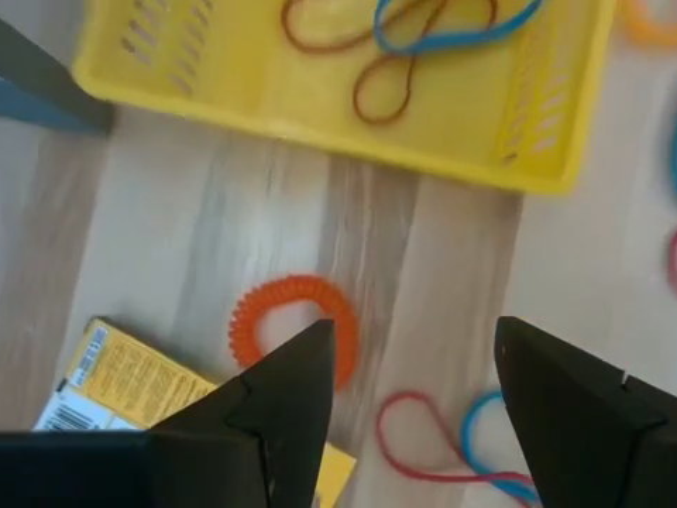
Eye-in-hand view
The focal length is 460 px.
Prompt: What distance lies between the yellow basket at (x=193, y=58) and the tips of the gripper?
Response: The distance separating the yellow basket from the fingertips is 14.5 cm.

Prompt: I want to know the distance between the gripper fingertips and the box at (x=127, y=387).
Response: Measured at the fingertips, my distance to the box at (x=127, y=387) is 12.7 cm.

